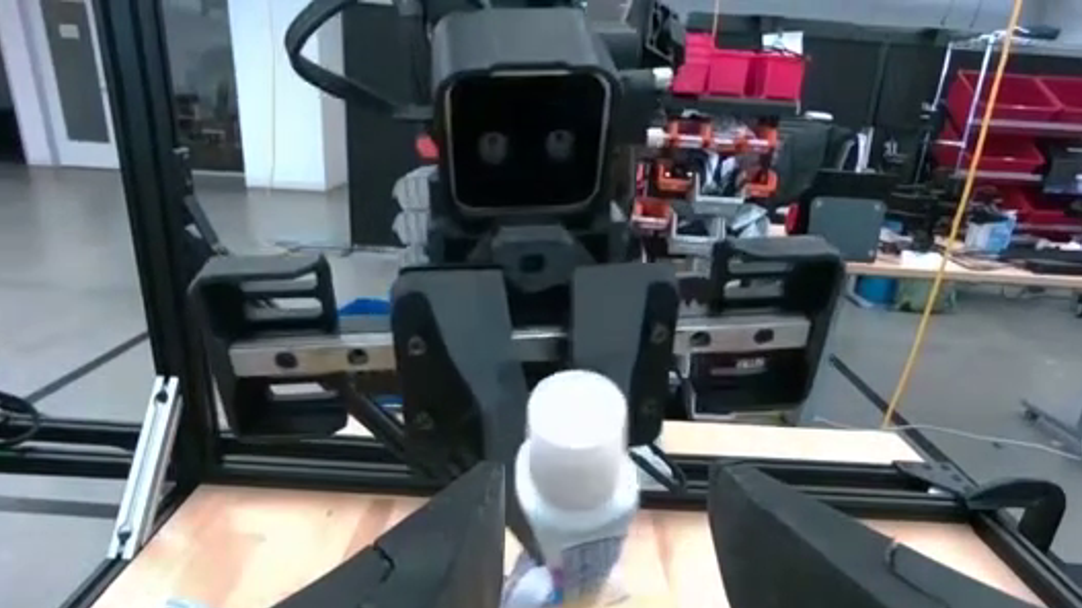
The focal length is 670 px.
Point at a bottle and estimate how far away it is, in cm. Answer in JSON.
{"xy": [575, 473], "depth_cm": 11.4}
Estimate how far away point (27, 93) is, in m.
5.257
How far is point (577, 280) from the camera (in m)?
0.177
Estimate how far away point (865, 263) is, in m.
2.074
